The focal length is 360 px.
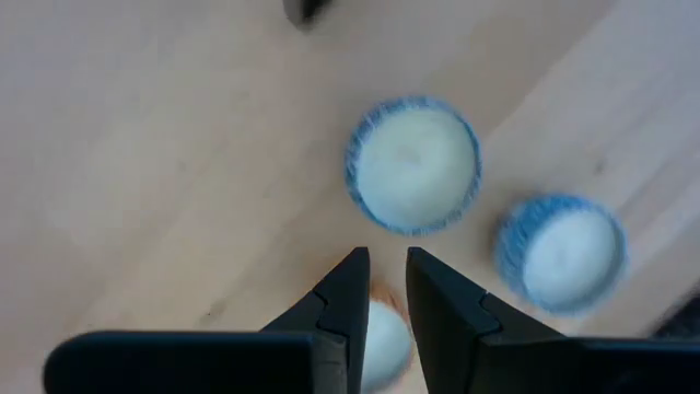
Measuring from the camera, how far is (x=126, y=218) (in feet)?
0.586

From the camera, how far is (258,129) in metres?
0.177

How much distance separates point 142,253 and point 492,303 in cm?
17.9

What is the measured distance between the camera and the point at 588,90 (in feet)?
0.630

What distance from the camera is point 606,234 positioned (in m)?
0.177

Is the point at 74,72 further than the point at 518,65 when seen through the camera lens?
No

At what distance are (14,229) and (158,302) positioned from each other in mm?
76

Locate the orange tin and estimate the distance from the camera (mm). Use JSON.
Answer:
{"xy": [377, 328], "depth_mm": 170}

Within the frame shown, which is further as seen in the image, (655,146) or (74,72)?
(655,146)

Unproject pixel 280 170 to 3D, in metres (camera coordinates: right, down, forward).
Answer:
(-0.037, -0.016, 0.183)

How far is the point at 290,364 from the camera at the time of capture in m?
0.035

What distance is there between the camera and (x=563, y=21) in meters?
0.182

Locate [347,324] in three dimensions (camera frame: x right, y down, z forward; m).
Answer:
(-0.001, 0.021, 0.061)

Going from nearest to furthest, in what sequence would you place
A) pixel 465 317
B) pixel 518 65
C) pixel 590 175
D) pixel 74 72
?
pixel 465 317, pixel 74 72, pixel 518 65, pixel 590 175

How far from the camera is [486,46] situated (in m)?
0.180

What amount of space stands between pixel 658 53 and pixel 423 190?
0.516 feet

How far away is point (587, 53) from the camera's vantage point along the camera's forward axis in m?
0.187

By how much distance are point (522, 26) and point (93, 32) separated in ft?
0.675
